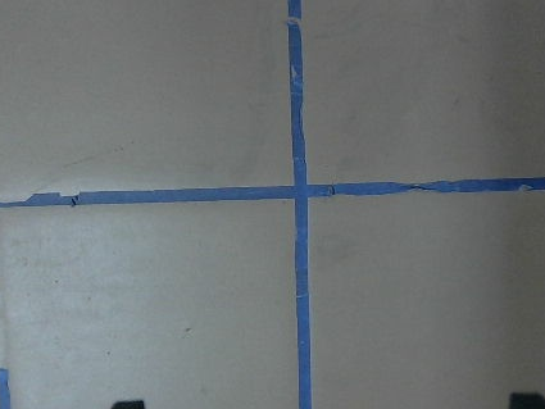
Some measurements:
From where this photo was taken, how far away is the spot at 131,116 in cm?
~46.8 cm.

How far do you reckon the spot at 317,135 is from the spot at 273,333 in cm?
~16.4 cm.

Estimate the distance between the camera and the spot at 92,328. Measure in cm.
~48.6 cm.

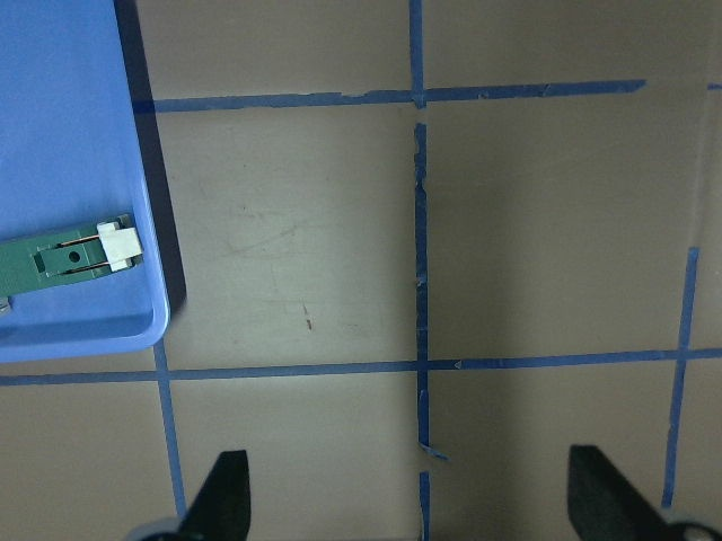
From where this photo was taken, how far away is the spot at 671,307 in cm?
~47.2 cm.

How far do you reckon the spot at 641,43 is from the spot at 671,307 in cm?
~22.9 cm.

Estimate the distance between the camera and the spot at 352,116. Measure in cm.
~43.1 cm.

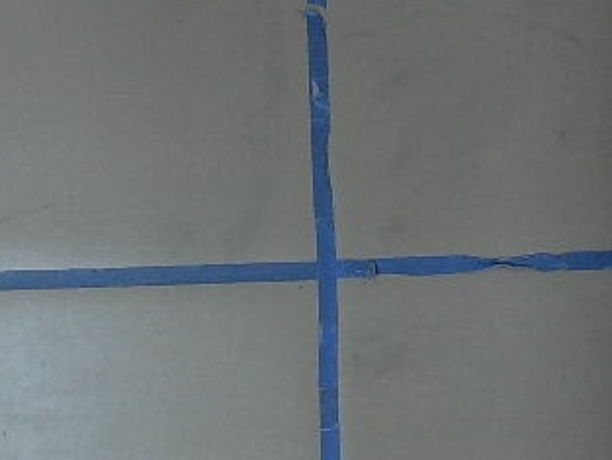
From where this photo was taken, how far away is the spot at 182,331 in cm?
~47.3 cm.

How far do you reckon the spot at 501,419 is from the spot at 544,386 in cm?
~2.9 cm.

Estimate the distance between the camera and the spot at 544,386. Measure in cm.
~47.6 cm.

